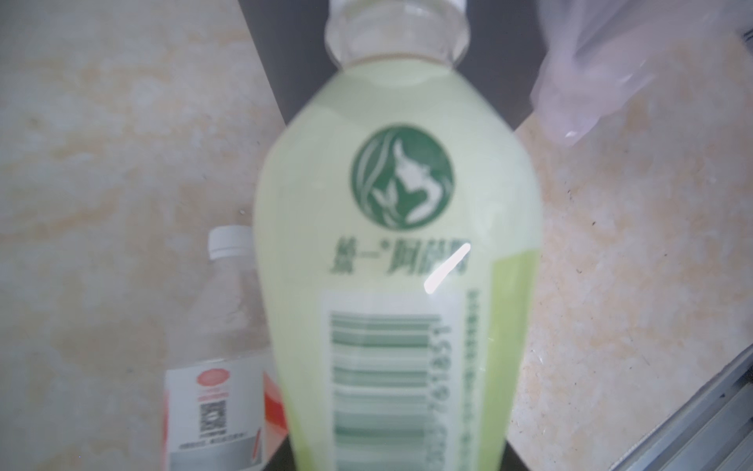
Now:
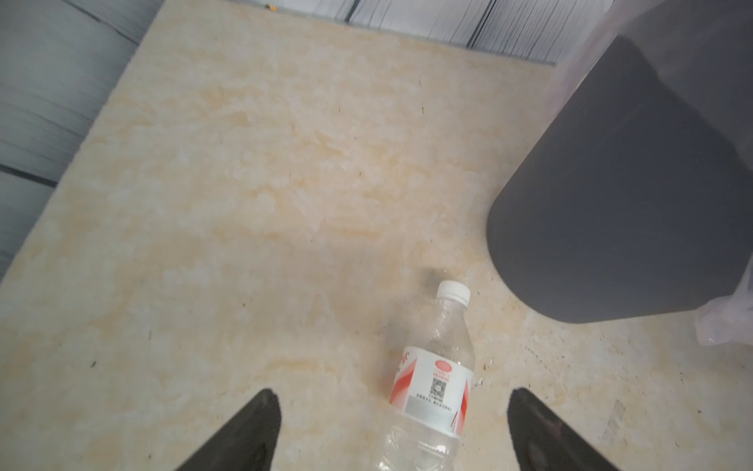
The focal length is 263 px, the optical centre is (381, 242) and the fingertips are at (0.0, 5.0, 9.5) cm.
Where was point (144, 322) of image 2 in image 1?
out of view
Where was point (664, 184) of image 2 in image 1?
out of view
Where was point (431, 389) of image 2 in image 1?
[201, 425]
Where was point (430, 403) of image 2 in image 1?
[204, 447]
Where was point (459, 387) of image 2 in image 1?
[252, 390]
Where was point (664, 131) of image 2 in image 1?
out of view
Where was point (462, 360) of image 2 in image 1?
[258, 342]
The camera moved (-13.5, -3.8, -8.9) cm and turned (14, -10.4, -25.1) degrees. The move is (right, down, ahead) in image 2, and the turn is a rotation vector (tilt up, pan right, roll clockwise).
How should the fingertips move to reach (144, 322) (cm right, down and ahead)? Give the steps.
Same point in image 1: out of view, so can't triangulate
Depth by eye ~ 23.4 cm
Right of the camera ~ -21.2 cm
Down from the camera ~ 6.6 cm
From the fingertips = (right, down, depth) - fingertips = (-21.2, 6.6, 23.4) - (0.0, 5.0, 9.5) = (-21.2, 1.6, 13.9) cm
If I closed now, would that point be between the fingertips? no
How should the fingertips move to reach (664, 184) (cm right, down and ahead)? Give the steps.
Same point in image 1: out of view, so can't triangulate
Depth by eye ~ 14.3 cm
Right of the camera ~ 15.4 cm
Down from the camera ~ -3.0 cm
From the fingertips = (right, down, depth) - fingertips = (15.4, -3.0, 14.3) - (0.0, 5.0, 9.5) = (15.4, -8.0, 4.8) cm
If I closed now, would that point be between the fingertips? no
